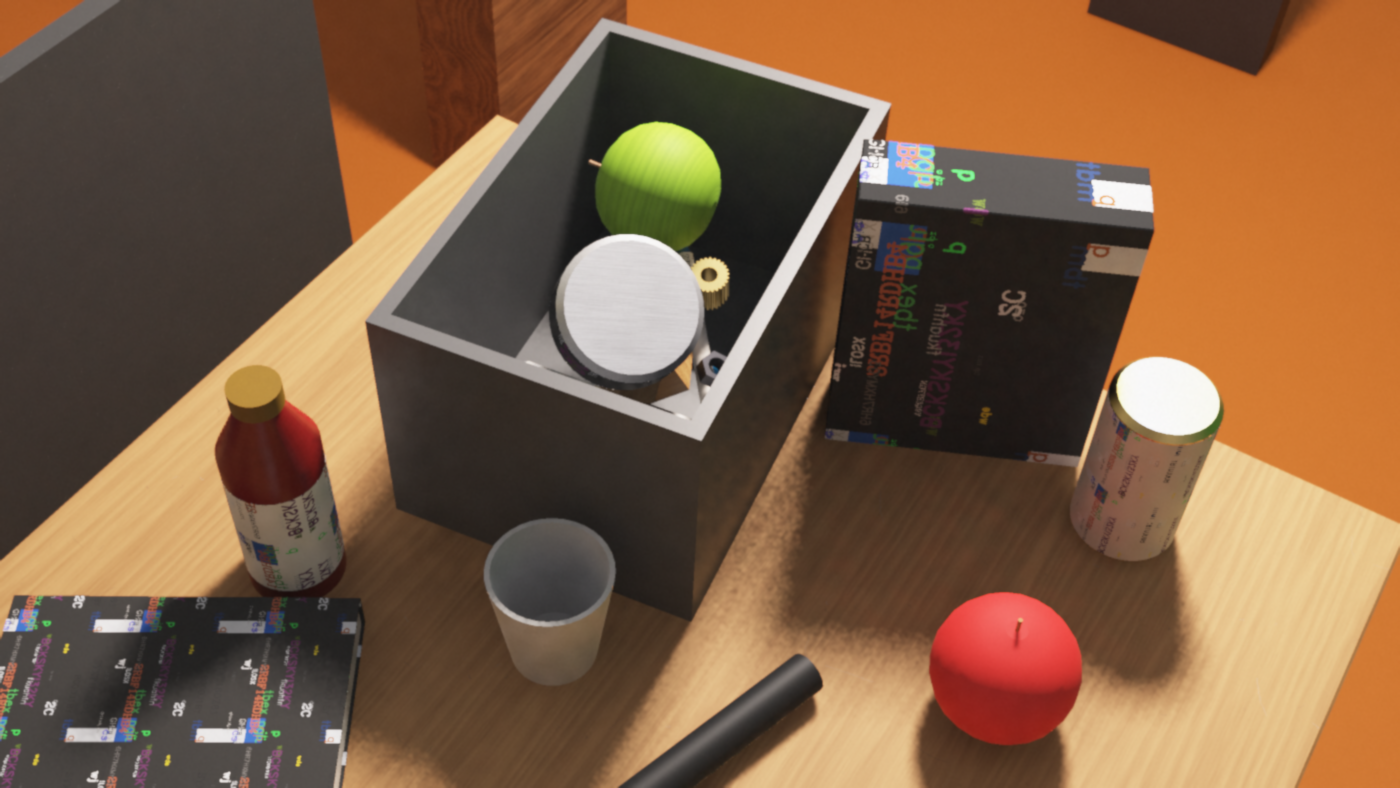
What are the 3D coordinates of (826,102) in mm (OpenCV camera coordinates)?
(80, -184, 1070)

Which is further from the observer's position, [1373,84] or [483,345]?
[1373,84]

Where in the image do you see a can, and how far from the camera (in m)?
[626, 312], 0.951 m

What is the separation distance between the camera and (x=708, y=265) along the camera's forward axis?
1046mm

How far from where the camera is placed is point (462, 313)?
1.026 m

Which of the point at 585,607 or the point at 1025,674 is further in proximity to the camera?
the point at 585,607

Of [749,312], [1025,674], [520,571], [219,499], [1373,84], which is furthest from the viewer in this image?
[1373,84]

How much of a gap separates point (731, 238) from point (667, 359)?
0.847 feet

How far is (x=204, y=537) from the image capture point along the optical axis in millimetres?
1036

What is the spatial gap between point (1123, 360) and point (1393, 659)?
53.7 centimetres

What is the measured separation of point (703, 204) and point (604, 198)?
0.060m

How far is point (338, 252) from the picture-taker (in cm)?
154.5

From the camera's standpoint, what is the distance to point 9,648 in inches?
37.46

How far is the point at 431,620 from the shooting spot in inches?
39.49

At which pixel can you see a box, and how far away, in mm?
(984,299), 991 mm

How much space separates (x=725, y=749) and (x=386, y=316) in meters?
0.301

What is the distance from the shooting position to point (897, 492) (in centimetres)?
107.7

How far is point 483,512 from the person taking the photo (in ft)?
3.336

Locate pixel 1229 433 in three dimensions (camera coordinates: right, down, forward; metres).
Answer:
(0.707, 0.053, 2.268)
